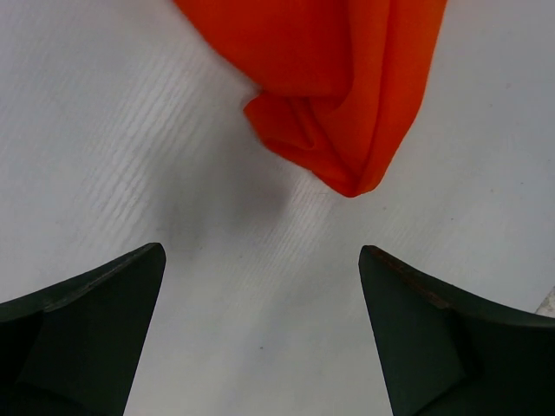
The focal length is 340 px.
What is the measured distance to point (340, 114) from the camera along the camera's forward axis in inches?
6.47

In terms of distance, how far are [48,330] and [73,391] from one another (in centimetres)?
2.1

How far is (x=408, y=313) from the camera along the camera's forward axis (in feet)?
0.318

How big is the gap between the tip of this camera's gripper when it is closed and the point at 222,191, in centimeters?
7.0

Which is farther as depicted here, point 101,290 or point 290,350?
point 290,350

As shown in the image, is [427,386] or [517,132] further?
[517,132]

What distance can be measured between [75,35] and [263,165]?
121 mm

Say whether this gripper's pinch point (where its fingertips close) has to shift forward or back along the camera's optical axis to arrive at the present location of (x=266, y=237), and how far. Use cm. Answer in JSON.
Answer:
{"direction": "forward", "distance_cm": 7.1}

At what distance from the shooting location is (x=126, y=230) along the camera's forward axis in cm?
20.3

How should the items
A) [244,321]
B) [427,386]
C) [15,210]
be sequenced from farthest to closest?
[244,321] > [15,210] > [427,386]

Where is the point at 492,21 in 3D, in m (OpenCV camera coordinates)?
(0.138, -0.121, 0.211)

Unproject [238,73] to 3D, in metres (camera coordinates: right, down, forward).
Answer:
(-0.020, -0.080, 0.193)

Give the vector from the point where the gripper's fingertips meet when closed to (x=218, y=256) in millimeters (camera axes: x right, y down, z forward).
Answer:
(-30, 11, 68)

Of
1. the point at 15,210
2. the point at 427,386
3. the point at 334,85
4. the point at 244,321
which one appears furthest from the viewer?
the point at 244,321

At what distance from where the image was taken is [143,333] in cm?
12.9

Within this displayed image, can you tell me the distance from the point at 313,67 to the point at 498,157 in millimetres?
159

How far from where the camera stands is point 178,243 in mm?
211

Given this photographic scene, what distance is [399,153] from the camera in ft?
0.730

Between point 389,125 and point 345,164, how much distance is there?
33 millimetres

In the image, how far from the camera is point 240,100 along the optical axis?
19.6 cm

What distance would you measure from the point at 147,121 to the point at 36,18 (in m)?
0.071

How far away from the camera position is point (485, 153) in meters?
0.234

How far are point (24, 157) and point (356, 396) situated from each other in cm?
28.1

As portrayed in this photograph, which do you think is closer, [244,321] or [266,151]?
[266,151]

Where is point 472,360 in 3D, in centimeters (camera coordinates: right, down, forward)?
(3.9, 2.9, 6.6)

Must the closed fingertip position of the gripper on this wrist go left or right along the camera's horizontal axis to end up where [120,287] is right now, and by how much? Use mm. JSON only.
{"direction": "left", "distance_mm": 44}

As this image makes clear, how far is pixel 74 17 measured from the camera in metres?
0.172
